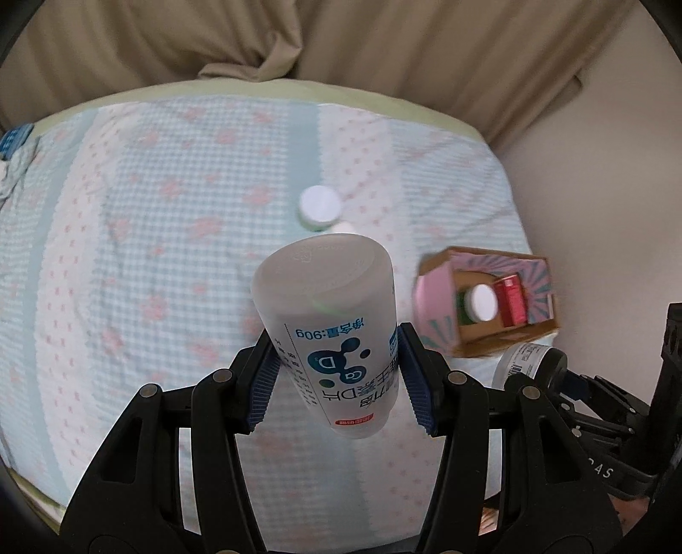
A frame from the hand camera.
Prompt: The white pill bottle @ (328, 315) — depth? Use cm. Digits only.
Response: 7.3

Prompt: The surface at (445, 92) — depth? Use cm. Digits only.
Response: 69.7

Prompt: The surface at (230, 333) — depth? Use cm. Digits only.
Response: 33.7

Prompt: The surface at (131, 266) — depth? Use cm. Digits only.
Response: 31.3

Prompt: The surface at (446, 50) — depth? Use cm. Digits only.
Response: 52.8

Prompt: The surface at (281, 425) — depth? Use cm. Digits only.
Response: 31.0

